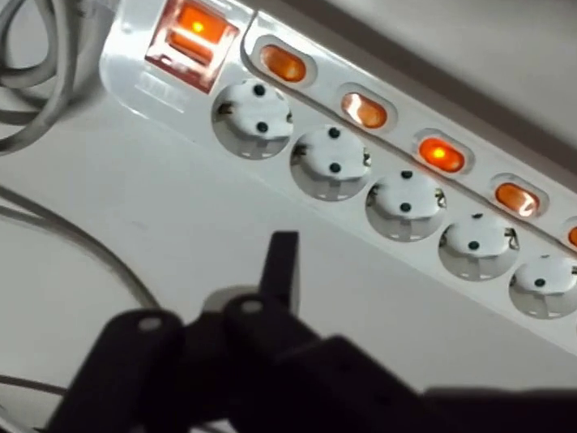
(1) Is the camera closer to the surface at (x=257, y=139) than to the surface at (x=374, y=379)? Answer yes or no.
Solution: No
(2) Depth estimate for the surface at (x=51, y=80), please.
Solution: 33.6 cm
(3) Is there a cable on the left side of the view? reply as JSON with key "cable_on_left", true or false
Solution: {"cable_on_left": true}
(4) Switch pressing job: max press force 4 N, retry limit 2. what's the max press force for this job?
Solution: 4 N
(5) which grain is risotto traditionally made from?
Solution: Rice, such as arborio
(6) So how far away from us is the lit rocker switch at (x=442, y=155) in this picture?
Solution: 28.2 cm
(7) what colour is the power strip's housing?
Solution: White
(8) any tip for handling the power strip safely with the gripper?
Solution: Press the switches gently and keep metal fingertips out of the socket holes.
